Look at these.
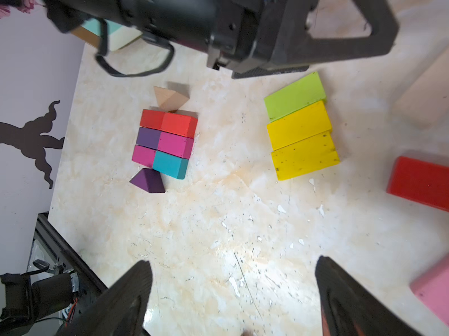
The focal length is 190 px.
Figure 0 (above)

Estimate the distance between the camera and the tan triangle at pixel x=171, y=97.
0.282 m.

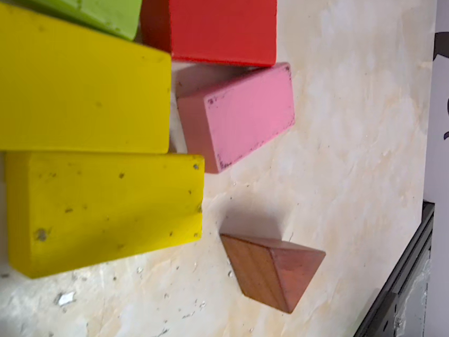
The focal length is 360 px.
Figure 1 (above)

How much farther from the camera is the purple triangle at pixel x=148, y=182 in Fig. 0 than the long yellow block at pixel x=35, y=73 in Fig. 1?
0.206 m.

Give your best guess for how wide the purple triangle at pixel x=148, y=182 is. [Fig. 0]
0.046 m.

